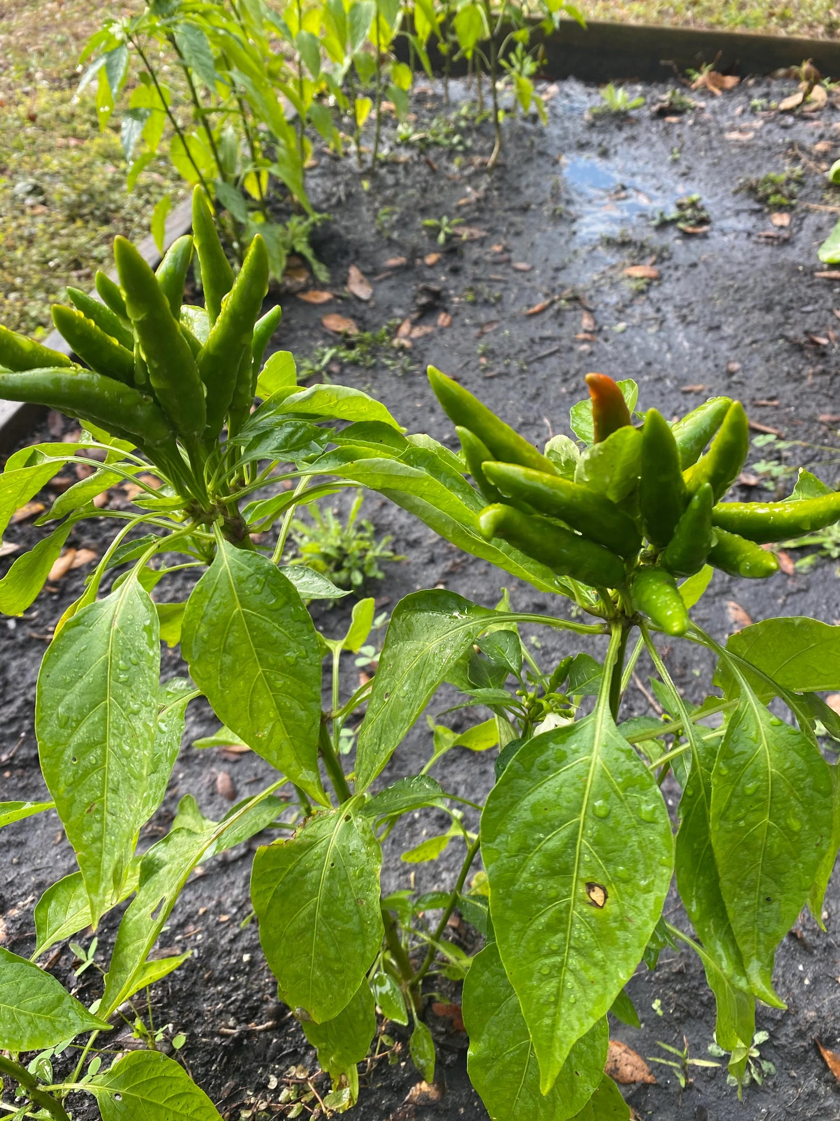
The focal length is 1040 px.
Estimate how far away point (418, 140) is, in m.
1.28
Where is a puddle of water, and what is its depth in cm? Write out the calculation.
Pixel: (606, 199)
Edge pixels: (567, 185), (656, 215)
Apparent span = sqrt((656 - 567)^2 + (215 - 185)^2) = 94 px
Physical span: about 10.7 cm
Depth = focal length * physical span / apparent span = 1040 * 10.7 / 94 = 118.4 cm
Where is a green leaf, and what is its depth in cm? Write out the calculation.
Pixel: (572, 875)
Edge pixels: (546, 1090), (603, 690)
Apparent span = sqrt((603 - 546)^2 + (1090 - 690)^2) = 404 px
Physical span: about 11.1 cm
Depth = focal length * physical span / apparent span = 1040 * 11.1 / 404 = 28.6 cm
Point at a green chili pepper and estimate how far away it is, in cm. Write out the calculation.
Pixel: (233, 340)
Edge pixels: (211, 438), (258, 234)
Apparent span = sqrt((258 - 211)^2 + (438 - 234)^2) = 209 px
Physical span: about 6.3 cm
Depth = focal length * physical span / apparent span = 1040 * 6.3 / 209 = 31.3 cm
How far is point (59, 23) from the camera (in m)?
1.46
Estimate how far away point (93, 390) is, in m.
0.30
